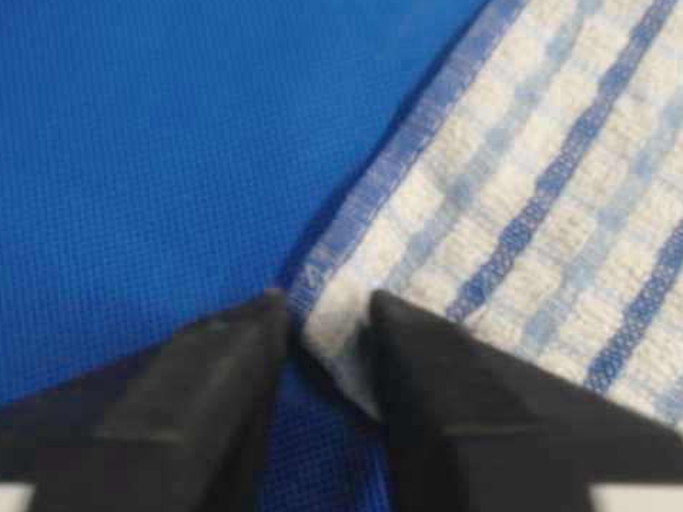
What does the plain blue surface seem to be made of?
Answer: It seems to be made of woven fabric.
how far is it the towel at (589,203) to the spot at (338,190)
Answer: 0.048 meters
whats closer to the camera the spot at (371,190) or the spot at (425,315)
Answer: the spot at (425,315)
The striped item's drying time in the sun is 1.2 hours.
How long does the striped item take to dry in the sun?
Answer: 1.2 hours
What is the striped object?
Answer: It looks like a cloth towel.
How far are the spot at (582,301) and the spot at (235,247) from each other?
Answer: 0.065 meters
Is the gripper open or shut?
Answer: Slightly open
